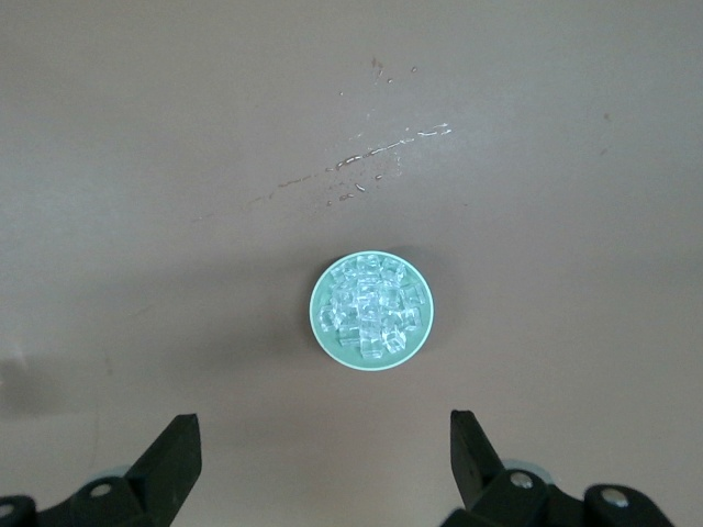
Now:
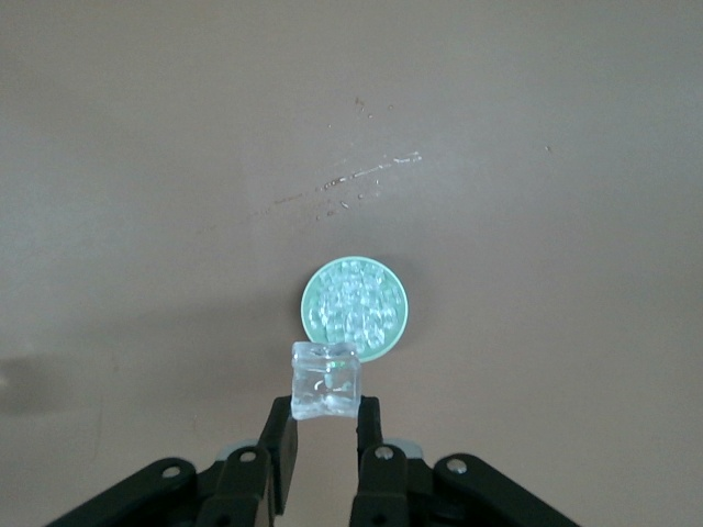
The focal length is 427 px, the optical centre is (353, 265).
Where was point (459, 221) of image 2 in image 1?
[495, 205]
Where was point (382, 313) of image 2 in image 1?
[404, 314]
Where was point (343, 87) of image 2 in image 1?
[357, 45]
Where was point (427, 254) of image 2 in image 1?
[456, 244]
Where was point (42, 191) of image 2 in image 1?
[18, 176]
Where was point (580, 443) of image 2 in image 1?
[628, 457]
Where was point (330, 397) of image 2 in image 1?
moved
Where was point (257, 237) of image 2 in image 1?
[260, 226]
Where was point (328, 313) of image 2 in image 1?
[342, 314]
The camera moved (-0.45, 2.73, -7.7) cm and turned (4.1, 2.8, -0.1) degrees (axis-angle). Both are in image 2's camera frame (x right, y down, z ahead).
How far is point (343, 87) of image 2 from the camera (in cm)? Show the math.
Same point in image 1: (357, 45)
Lens distortion: small
Corrected for the turn = (357, 45) rotated by (-4.1, -2.8, 0.1) degrees = (337, 82)
Shift in x = 337 - 343 = -6 px, too small to triangulate
Depth by eye ≈ 55.2 cm
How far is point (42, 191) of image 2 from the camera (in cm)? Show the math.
Same point in image 1: (18, 176)
Lens distortion: small
Corrected for the turn = (18, 176) rotated by (-4.1, -2.8, 0.1) degrees = (-12, 204)
Shift in x = -12 - 42 = -54 px
Pixels from centre = -12 - 353 = -365 px
Depth = (focal length · move right - pixels from centre · move ahead) / shift = (427 · (-0.45) - (-365) · (-7.7)) / (-54) = (-192.15 - 2810.5) / (-54) = -3002.65 / (-54) = 55.6 cm
